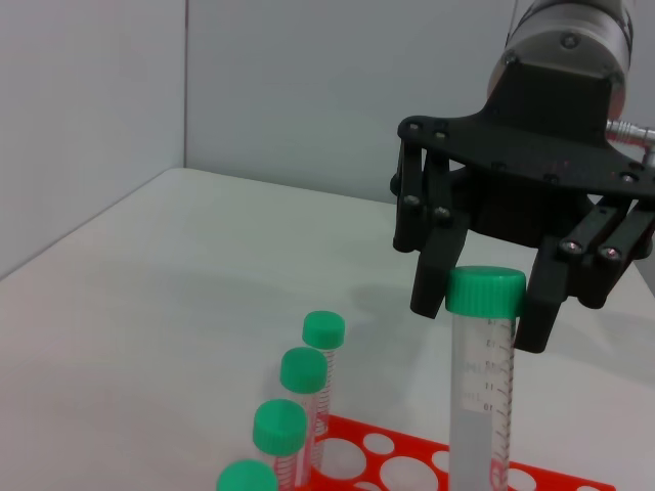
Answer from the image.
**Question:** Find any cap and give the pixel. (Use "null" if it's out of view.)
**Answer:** (486, 289)

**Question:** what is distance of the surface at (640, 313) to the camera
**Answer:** 593 mm.

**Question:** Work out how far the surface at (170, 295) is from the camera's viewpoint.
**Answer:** 525 mm.

